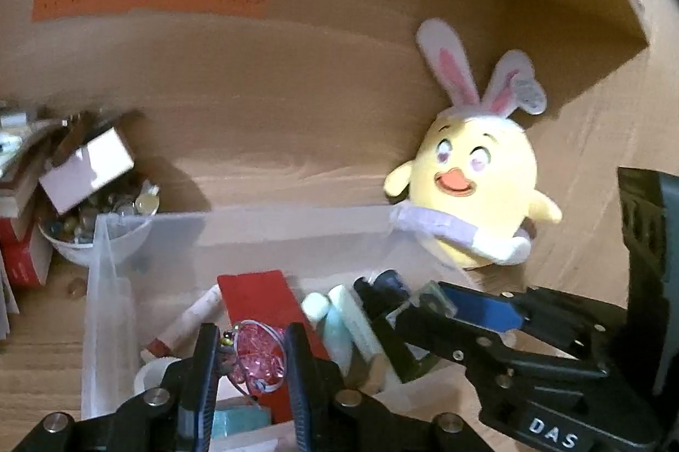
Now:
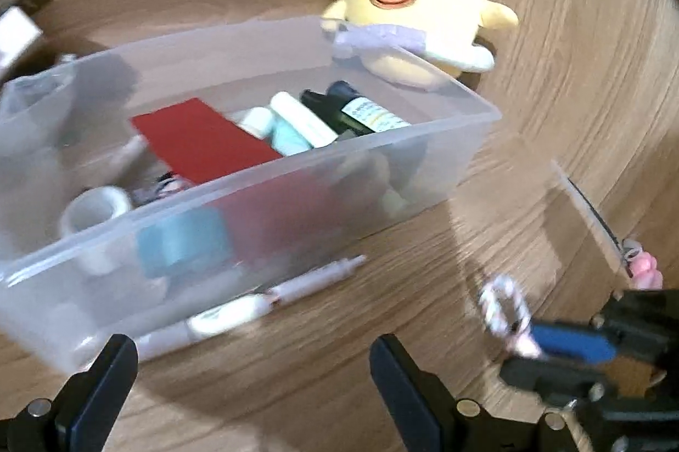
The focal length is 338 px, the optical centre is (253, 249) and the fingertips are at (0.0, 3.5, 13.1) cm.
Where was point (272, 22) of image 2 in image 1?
[344, 208]
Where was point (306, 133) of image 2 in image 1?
[351, 328]
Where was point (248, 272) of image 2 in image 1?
[281, 448]
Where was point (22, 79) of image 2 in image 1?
[114, 217]
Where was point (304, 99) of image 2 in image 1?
[356, 287]
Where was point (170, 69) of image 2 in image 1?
[248, 238]
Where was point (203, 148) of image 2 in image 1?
[266, 320]
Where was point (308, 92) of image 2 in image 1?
[361, 281]
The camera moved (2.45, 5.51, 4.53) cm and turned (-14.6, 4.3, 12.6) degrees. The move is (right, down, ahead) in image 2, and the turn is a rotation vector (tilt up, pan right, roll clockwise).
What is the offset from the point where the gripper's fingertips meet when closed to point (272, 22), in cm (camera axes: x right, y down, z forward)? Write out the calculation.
Same point in image 1: (344, 208)
Lens distortion: too large to triangulate
Depth by eye ≈ 20.9 cm
Right of the camera ≈ 1.4 cm
Down from the camera ≈ -16.7 cm
From the fingertips = (right, down, depth) - fingertips = (1.4, -16.7, 20.9) - (0.0, 3.5, 13.1) = (1.4, -20.2, 7.8) cm
Is that point where the fingertips would close? no
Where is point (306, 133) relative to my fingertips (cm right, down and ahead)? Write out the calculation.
Same point in image 1: (351, 328)
Lens distortion: too large to triangulate
Depth by eye ≈ 19.9 cm
Right of the camera ≈ 3.2 cm
Down from the camera ≈ -7.2 cm
From the fingertips = (right, down, depth) - fingertips = (3.2, -7.2, 19.9) - (0.0, 3.5, 13.1) = (3.2, -10.7, 6.8) cm
Is that point where the fingertips would close? no
